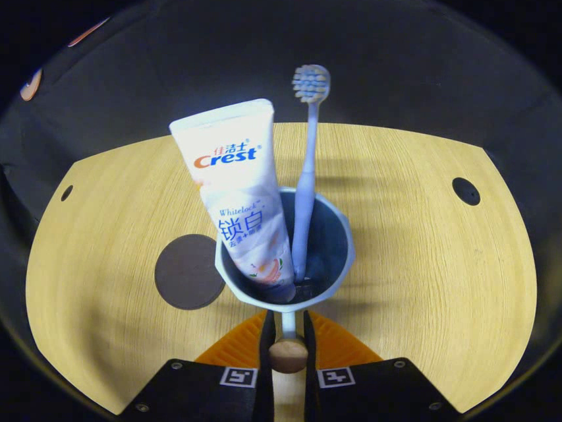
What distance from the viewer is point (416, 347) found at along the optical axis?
14.1cm

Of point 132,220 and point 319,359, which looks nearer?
point 319,359

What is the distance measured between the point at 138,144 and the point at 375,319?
0.568m

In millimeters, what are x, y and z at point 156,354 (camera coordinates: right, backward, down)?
(-148, -157, 185)

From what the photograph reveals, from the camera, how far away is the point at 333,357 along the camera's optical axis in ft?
0.243

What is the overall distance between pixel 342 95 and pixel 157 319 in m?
0.427

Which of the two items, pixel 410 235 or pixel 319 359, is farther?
pixel 410 235

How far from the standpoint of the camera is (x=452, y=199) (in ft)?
0.795

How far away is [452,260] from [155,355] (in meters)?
0.385

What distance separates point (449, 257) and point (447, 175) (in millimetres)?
169

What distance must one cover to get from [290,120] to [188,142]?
31.7cm

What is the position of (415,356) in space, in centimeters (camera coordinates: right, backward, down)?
(14.1, -13.4, 16.9)

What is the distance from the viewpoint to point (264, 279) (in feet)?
0.428

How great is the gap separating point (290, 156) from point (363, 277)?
0.216 metres

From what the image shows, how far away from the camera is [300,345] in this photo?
0.292 feet

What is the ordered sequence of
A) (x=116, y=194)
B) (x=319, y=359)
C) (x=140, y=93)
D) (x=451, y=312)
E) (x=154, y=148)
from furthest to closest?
(x=154, y=148) > (x=116, y=194) > (x=140, y=93) > (x=451, y=312) > (x=319, y=359)

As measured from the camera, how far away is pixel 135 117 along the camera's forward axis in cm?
31.2

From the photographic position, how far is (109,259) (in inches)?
9.28

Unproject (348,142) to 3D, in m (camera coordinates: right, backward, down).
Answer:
(0.109, -0.318, -0.129)

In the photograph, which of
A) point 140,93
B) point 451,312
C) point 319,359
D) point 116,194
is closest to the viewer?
point 319,359

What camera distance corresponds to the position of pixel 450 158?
0.291 meters

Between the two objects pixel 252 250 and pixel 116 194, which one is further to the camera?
pixel 116 194

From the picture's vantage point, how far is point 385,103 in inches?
10.47
